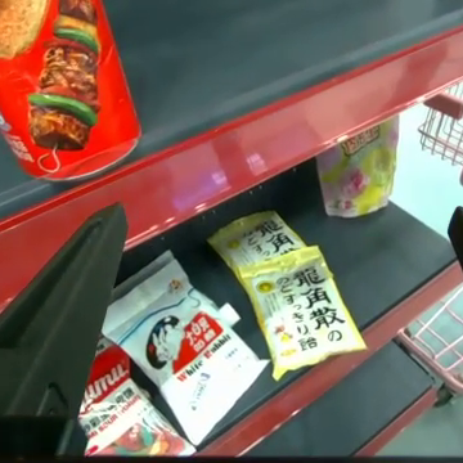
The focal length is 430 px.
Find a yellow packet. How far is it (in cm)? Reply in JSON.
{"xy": [304, 317], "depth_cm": 60.6}
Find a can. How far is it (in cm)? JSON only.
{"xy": [32, 49], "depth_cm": 17.0}
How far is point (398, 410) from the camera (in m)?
0.910
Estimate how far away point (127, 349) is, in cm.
56.6
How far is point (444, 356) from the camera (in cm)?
100.9
